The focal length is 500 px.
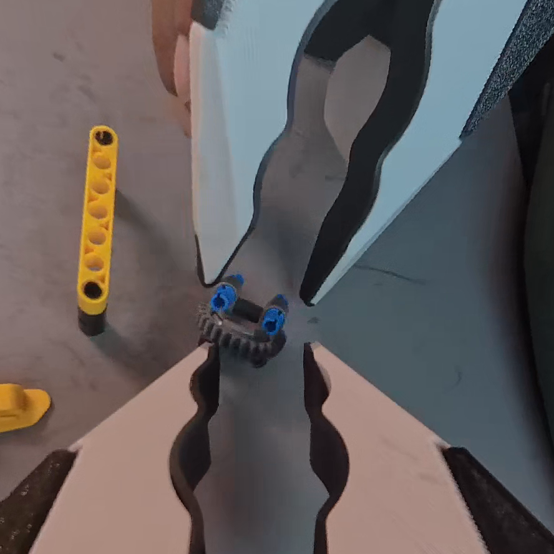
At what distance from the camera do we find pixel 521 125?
11.00 inches

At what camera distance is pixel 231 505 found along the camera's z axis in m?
0.142

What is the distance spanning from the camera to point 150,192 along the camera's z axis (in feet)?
0.605

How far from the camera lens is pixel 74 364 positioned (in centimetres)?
14.7

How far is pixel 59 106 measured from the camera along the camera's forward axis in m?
0.188

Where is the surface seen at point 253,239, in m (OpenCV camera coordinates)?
(-0.009, -0.011, 0.190)

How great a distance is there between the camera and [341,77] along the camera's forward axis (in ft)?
0.616

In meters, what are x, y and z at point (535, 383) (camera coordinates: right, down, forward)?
(0.108, 0.046, 0.207)

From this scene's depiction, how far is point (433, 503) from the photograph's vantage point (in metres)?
0.077

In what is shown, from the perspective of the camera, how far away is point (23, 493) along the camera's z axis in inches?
3.08

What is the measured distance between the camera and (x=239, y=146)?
13.4cm
